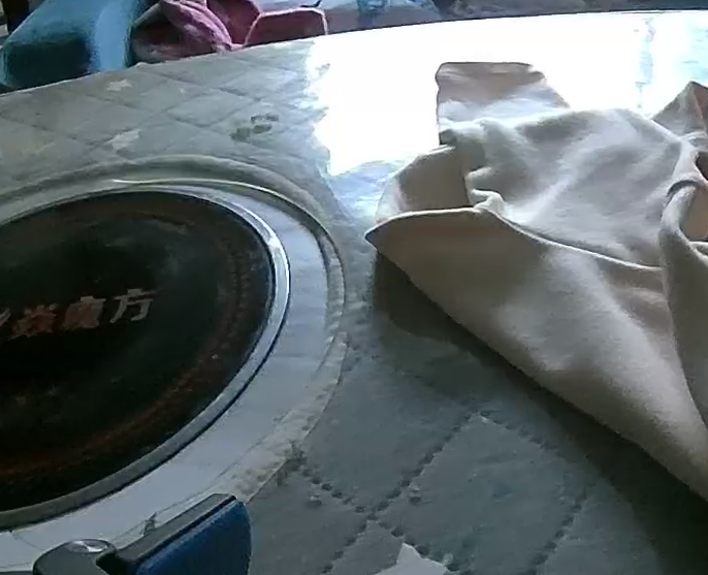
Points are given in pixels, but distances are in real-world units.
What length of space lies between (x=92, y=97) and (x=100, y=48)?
778mm

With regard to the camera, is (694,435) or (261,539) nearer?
(694,435)

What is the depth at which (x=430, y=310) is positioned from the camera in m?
0.314

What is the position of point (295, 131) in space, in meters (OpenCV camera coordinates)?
(-0.038, -0.096, 0.469)

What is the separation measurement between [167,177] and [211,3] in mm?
1231

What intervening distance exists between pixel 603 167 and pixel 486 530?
181 mm

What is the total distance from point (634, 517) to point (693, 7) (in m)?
1.825

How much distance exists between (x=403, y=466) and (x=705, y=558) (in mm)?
102

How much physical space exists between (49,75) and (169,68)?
0.728 m

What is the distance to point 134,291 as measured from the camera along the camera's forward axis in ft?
1.173

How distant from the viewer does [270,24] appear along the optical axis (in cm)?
141.8

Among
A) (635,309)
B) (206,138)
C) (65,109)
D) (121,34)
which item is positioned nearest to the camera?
(635,309)

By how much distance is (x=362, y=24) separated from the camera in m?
1.584

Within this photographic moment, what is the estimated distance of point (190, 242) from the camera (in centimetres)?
38.7

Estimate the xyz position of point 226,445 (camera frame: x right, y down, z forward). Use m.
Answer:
(-0.047, 0.056, 0.271)

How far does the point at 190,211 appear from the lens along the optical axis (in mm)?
415

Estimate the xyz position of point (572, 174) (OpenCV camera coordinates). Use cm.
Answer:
(9.7, -5.1, 33.4)

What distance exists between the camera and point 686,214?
0.240m

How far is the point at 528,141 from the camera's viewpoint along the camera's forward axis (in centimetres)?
36.3

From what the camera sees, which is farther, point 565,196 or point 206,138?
point 206,138

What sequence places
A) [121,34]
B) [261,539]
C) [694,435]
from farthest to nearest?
[121,34]
[261,539]
[694,435]

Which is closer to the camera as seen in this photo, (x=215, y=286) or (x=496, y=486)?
(x=496, y=486)

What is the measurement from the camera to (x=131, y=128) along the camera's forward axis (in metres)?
0.510
